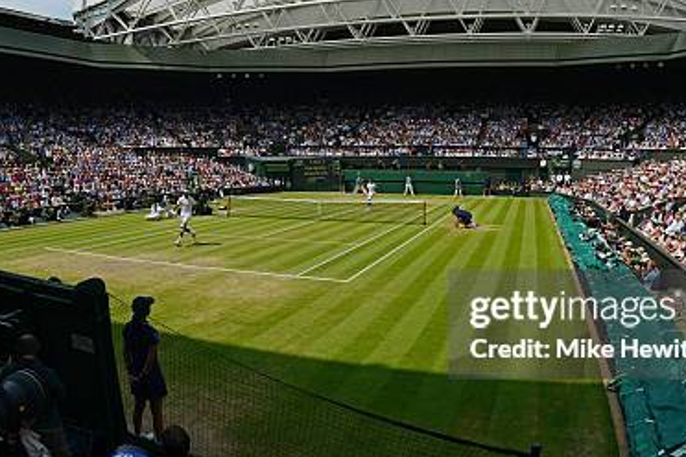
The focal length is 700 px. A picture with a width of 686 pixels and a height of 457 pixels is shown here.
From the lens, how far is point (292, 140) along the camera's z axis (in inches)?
2474

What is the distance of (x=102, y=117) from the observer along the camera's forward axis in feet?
197

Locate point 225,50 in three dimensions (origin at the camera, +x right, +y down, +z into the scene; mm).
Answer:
(-10739, -16358, 63226)

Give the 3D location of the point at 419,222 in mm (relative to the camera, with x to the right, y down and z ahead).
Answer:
(3605, -324, 32716)

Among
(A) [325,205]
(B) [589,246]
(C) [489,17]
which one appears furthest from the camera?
(C) [489,17]

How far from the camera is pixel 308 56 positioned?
6085 cm

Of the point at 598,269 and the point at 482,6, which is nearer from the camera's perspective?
the point at 598,269

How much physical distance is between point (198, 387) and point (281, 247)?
553 inches

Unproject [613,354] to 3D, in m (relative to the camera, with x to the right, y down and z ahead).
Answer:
(4.44, 2.07, 11.50)

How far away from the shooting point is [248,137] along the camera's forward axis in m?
63.2

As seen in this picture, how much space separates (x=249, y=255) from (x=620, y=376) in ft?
46.9

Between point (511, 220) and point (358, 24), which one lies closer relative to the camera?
point (511, 220)

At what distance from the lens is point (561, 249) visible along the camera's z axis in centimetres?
2483

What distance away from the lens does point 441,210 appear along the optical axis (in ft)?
127

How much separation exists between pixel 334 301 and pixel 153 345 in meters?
8.67

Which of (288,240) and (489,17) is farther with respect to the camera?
(489,17)

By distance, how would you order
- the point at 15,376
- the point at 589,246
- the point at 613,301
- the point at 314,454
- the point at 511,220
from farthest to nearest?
the point at 511,220 > the point at 589,246 > the point at 613,301 > the point at 314,454 > the point at 15,376

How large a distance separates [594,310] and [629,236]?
34.6ft

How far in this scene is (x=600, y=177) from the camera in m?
46.9

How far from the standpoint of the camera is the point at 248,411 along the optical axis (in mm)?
9924

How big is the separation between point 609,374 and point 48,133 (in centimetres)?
5023

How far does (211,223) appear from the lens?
107 ft

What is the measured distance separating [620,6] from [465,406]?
5756 centimetres
